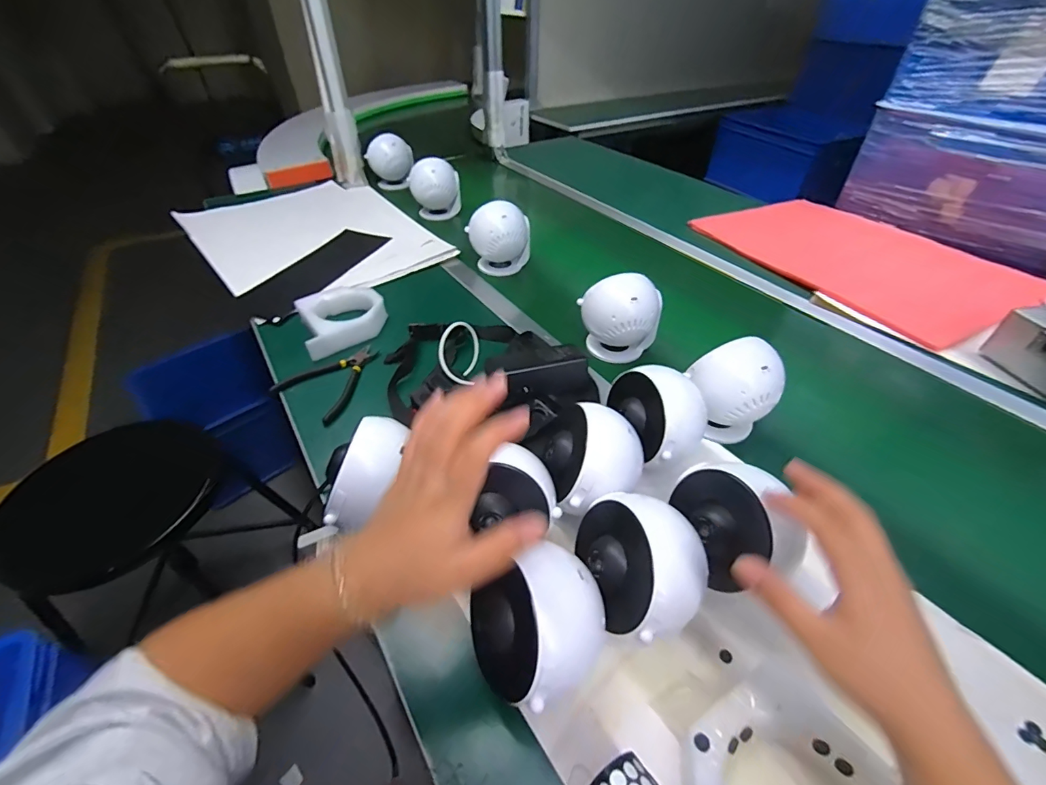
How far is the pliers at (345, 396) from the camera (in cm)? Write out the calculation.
Opposite edges: (369, 347), (322, 423)
True size across the line of sight ≈ 12.6 cm
Size in pixels = sqrt((369 - 322)^2 + (423 - 347)^2) = 89 px
Focal length ≈ 450 px
Distance = focal length * true size / size in pixels = 450 * 12.6 / 89 = 63.7 cm
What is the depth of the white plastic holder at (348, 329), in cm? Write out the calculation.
Opposite edges: (305, 342), (387, 316)
True size across the line of sight ≈ 13.8 cm
Size in pixels = sqrt((387 - 305)^2 + (342 - 316)^2) = 86 px
Distance = focal length * true size / size in pixels = 450 * 13.8 / 86 = 72.2 cm
